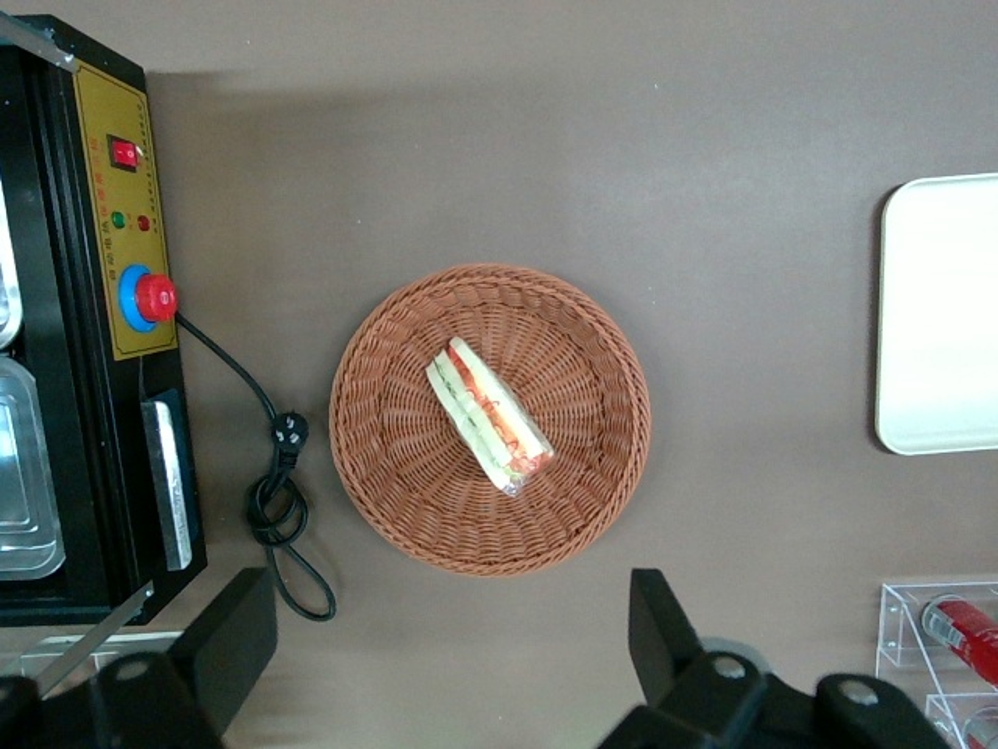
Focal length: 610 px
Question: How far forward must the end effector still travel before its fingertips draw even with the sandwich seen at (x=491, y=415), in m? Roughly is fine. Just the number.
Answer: 0.34

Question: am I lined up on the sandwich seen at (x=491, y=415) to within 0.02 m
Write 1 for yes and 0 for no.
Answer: 0

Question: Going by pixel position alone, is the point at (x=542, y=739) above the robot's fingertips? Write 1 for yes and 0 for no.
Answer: 0

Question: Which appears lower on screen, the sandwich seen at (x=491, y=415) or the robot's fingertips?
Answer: the robot's fingertips

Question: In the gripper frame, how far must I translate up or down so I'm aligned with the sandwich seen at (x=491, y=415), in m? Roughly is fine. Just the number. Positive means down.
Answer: 0.03

